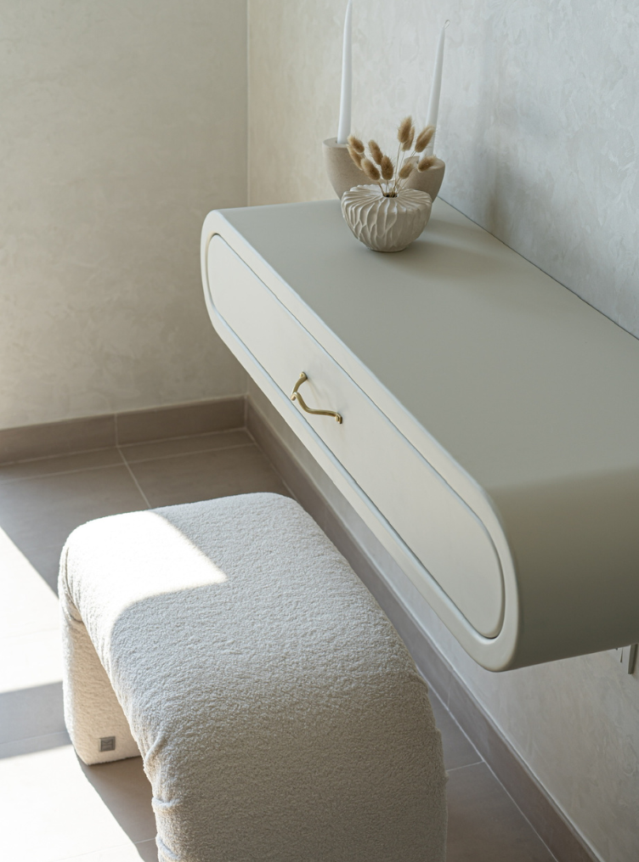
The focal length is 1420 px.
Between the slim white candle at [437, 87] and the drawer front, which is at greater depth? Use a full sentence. Comparing the slim white candle at [437, 87] with the drawer front, the object at greater depth is the slim white candle.
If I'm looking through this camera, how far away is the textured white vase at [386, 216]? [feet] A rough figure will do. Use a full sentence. The textured white vase at [386, 216] is at a depth of 6 ft.
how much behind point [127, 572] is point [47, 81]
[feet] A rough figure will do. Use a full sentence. The offset in depth of point [47, 81] relative to point [127, 572] is 3 ft.
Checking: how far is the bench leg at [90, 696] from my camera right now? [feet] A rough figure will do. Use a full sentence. The range from the camera to the bench leg at [90, 696] is 7 ft.
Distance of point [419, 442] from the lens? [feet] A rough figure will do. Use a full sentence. The depth of point [419, 442] is 5 ft.
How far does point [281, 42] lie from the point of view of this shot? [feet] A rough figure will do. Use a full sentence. Point [281, 42] sits 9 ft from the camera.
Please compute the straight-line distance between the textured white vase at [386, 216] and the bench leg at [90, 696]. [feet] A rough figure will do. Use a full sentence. A straight line from the textured white vase at [386, 216] to the bench leg at [90, 696] would be 3 ft long.
